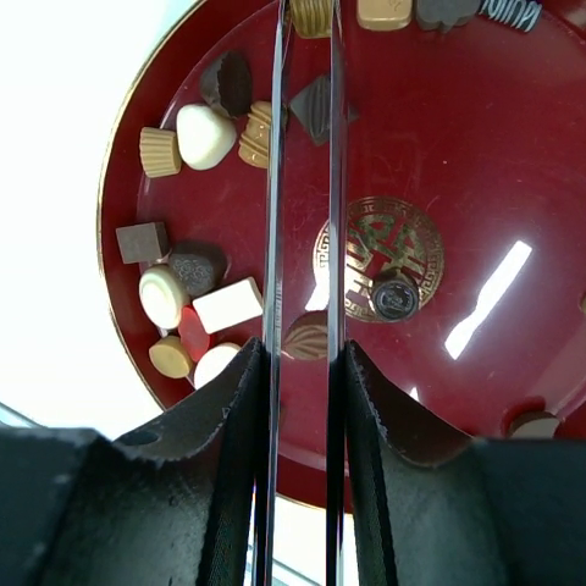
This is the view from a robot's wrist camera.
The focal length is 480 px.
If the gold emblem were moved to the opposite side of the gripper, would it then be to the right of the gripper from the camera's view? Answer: no
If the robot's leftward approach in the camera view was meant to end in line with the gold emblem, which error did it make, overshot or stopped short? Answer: overshot
